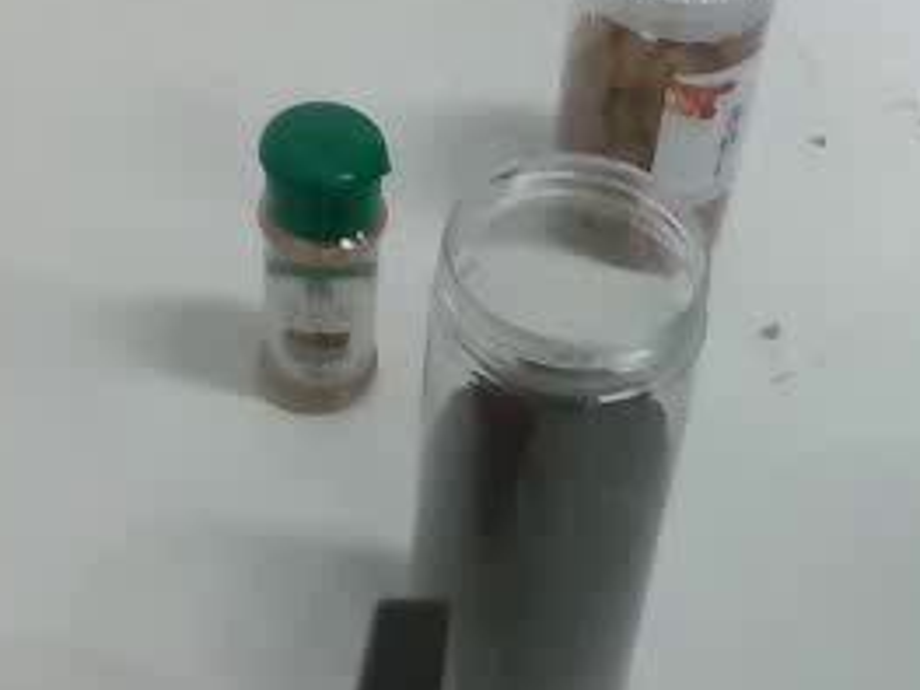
Were the tall jar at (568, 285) swapped with the spice bottle at (320, 145), would the tall jar move toward the right side of the frame? No
If rows were numbered upward starting from the bottom edge, which of the spice bottle at (320, 145) or the tall jar would be in a lower-numbered row? The tall jar
Would it be false to say the spice bottle at (320, 145) is to the right of the tall jar from the camera's view? Yes
